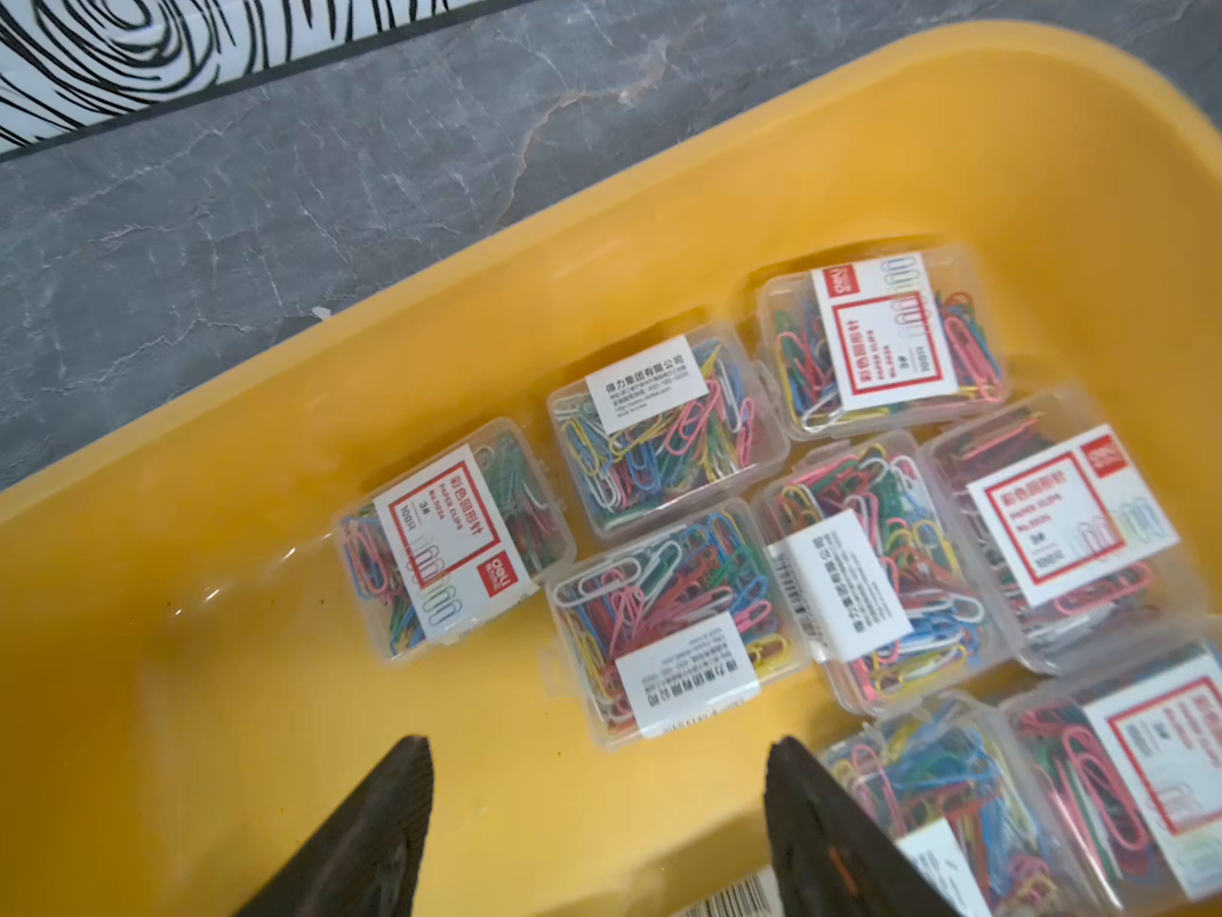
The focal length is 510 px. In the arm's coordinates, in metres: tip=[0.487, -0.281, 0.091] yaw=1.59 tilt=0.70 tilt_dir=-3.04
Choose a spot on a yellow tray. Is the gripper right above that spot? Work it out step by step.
Yellow tray: pixel (140, 701)
Where the gripper would land: (614, 697)
Error right in the picture ≈ -0.155 m
Error up in the picture ≈ -0.005 m
Picture right, in the arm's axes = (cos(yaw), sin(yaw)) = (cos(1.59), sin(1.59)) = (-0.019, 1.000)
Picture up, in the arm's axes = (-sin(yaw), cos(yaw)) = (-1.000, -0.019)
Move = error right × picture right + error up × picture up = -0.155 × (-0.019, 1.000) + (-0.005) × (-1.000, -0.019) = (0.008, -0.155) m
Target = tip + move = (0.487, -0.281) + (0.008, -0.155) = (0.495, -0.436) m
Distance to move = √(0.008² + (-0.155)²) = 0.155 m
Lined up (within 0.02 m)? 0.155 ≥ 0.02, so no
